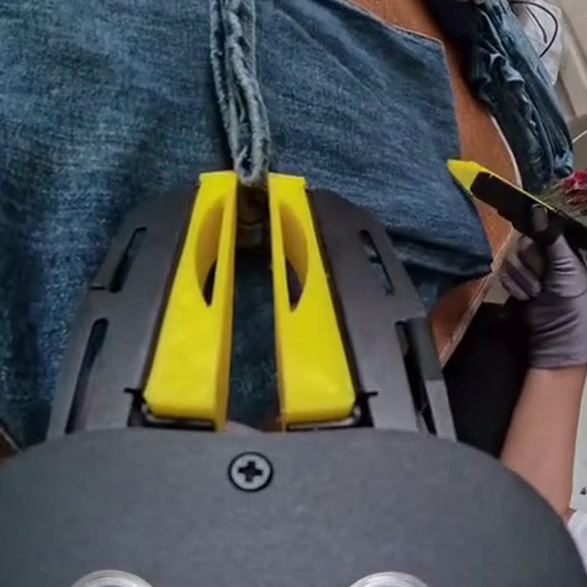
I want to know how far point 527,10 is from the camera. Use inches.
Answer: 39 inches
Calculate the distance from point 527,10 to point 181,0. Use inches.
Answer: 56 inches
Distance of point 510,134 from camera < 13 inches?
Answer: no
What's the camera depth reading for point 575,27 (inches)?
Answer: 44 inches
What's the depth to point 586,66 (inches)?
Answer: 47 inches
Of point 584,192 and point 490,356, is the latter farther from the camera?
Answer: no
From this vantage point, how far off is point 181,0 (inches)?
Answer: 9 inches
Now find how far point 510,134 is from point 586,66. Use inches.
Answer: 40 inches
